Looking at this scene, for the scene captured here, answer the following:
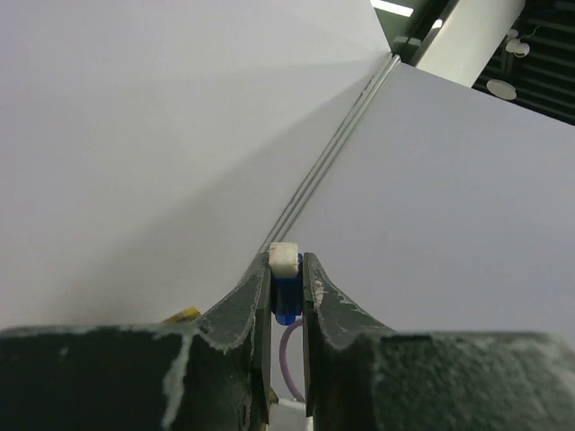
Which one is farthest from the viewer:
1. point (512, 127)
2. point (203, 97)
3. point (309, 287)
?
point (512, 127)

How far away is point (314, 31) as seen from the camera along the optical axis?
0.74 meters

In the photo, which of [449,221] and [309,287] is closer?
[309,287]

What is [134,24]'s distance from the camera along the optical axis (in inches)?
18.92

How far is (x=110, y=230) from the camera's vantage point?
2.064 feet

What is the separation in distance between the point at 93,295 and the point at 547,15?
11.239 ft

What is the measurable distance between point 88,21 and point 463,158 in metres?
0.79

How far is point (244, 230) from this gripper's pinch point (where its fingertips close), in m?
0.79

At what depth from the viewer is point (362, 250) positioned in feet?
2.98

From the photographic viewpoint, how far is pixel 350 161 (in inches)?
38.41

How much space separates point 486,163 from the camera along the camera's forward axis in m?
0.82

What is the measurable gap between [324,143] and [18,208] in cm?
71.9

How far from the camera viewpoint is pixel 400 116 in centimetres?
94.0

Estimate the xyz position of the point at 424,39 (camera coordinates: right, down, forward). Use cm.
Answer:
(85.9, -115.0, 226.9)

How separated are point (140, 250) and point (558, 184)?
0.89 meters

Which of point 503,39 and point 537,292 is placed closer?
point 537,292

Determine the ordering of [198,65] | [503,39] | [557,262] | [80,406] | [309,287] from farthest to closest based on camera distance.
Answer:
[503,39] → [557,262] → [198,65] → [309,287] → [80,406]

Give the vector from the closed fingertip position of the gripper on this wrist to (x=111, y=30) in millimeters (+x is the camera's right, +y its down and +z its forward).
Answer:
(-240, -266, 315)

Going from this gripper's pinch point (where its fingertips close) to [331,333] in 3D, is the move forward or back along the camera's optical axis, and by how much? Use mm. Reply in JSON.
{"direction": "back", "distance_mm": 81}

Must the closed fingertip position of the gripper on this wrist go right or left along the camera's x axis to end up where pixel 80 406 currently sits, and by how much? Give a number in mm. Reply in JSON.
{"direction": "left", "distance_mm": 16}

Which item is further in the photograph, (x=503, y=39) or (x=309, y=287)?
(x=503, y=39)

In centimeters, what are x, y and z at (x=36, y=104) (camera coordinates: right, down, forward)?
(-33.1, -14.3, 44.7)

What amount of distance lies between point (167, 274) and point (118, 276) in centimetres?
12.3

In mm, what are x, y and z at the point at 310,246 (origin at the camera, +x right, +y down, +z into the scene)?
(48, 88, 976)

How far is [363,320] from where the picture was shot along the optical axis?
0.08 metres

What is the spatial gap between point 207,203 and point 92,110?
1.036 feet

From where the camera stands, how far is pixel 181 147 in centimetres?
64.7
